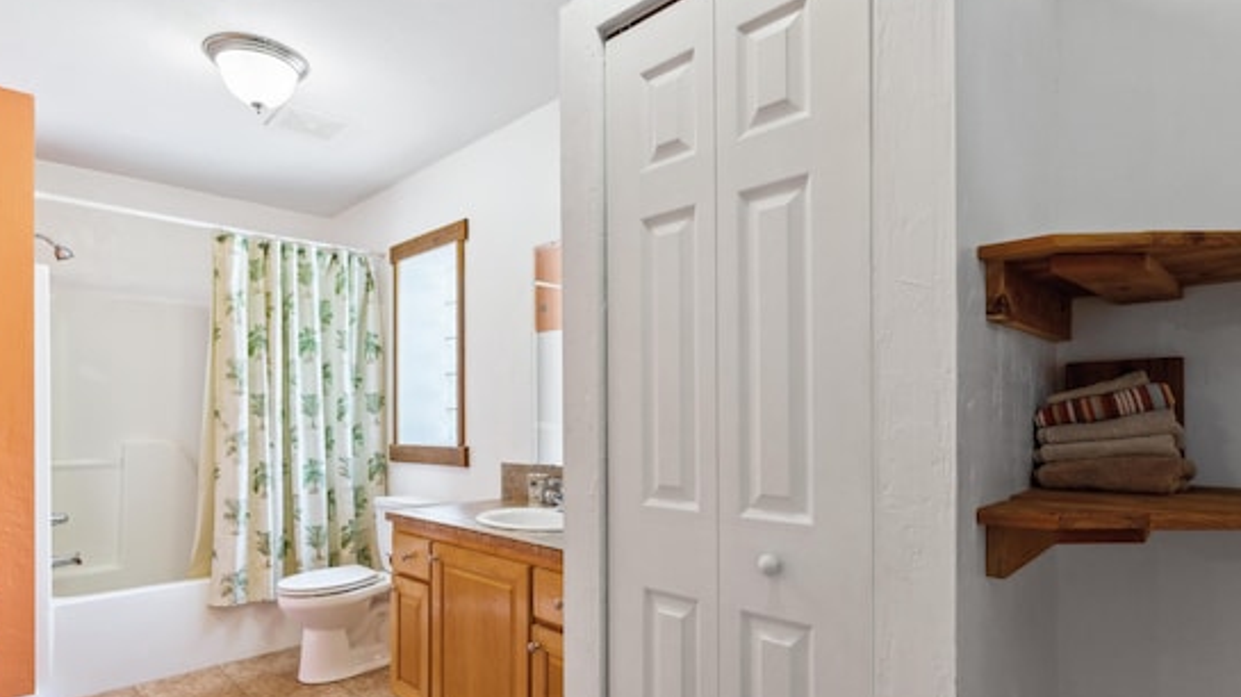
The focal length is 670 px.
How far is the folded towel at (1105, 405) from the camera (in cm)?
118.2
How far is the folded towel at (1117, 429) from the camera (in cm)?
114.4
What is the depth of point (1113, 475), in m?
1.132
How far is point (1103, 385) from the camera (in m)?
1.197
